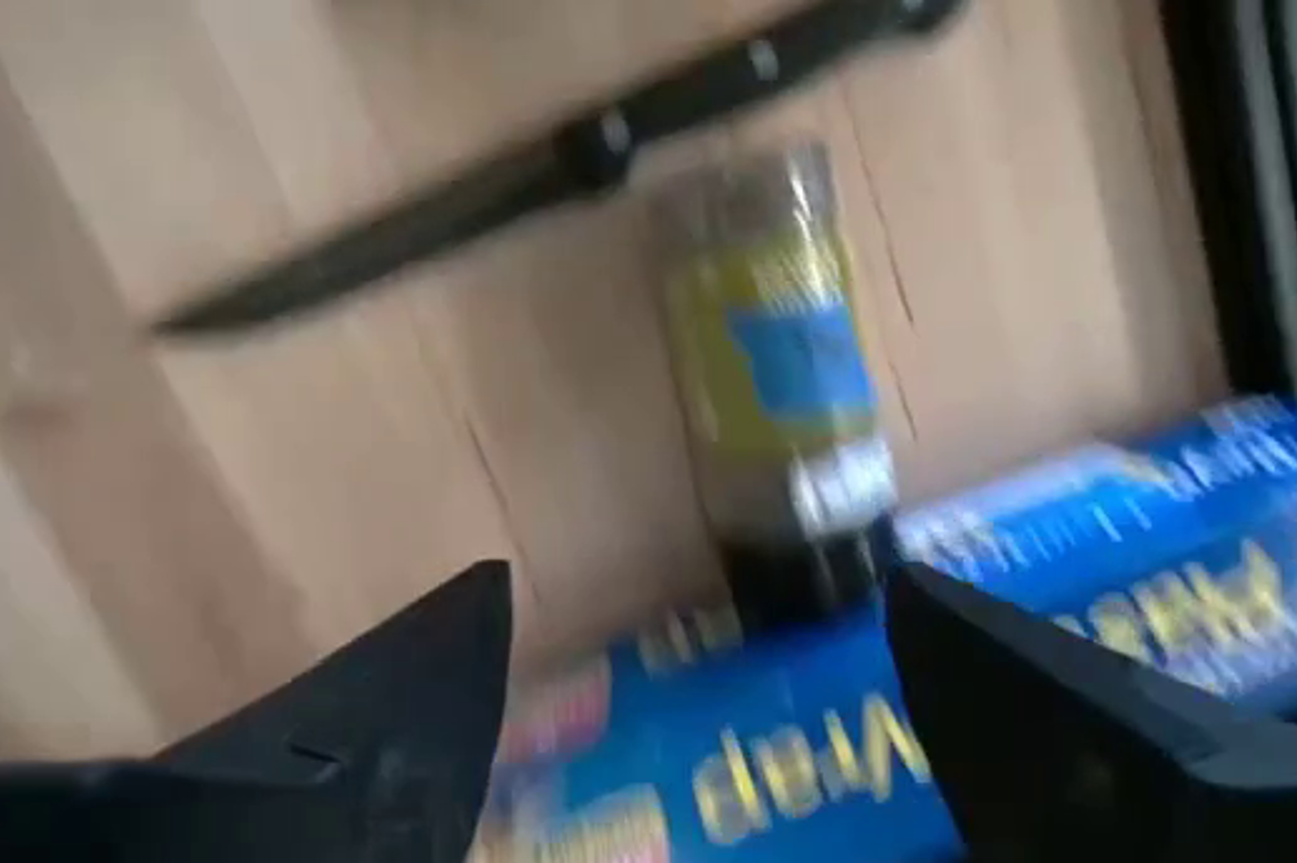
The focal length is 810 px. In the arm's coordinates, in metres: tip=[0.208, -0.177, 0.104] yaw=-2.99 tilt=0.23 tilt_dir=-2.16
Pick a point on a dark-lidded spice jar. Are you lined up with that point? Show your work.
Dark-lidded spice jar: pixel (786, 377)
Where the gripper would land: (601, 444)
Offset right in the picture ≈ 0.038 m
Offset up in the picture ≈ 0.021 m
Picture right, in the arm's axes = (cos(yaw), sin(yaw)) = (cos(-2.99), sin(-2.99)) = (-0.989, -0.151)
Picture up, in the arm's axes = (-sin(yaw), cos(yaw)) = (0.151, -0.989)
Move = offset right · picture right + offset up · picture up = 0.038 · (-0.989, -0.151) + 0.021 · (0.151, -0.989) = (-0.034, -0.027) m
Goal = tip + move = (0.208, -0.177) + (-0.034, -0.027) = (0.174, -0.204) m
Length of the move = √((-0.034)² + (-0.027)²) = 0.043 m
Lined up (within 0.02 m)? 0.043 ≥ 0.02, so no
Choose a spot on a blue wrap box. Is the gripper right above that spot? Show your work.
Blue wrap box: pixel (839, 711)
Where the gripper would land: (601, 444)
Offset right in the picture ≈ 0.045 m
Offset up in the picture ≈ -0.050 m
Picture right, in the arm's axes = (cos(yaw), sin(yaw)) = (cos(-2.99), sin(-2.99)) = (-0.989, -0.151)
Picture up, in the arm's axes = (-sin(yaw), cos(yaw)) = (0.151, -0.989)
Move = offset right · picture right + offset up · picture up = 0.045 · (-0.989, -0.151) + (-0.050) · (0.151, -0.989) = (-0.052, 0.043) m
Goal = tip + move = (0.208, -0.177) + (-0.052, 0.043) = (0.156, -0.134) m
Length of the move = √((-0.052)² + 0.043²) = 0.067 m
Lined up (within 0.02 m)? 0.067 ≥ 0.02, so no
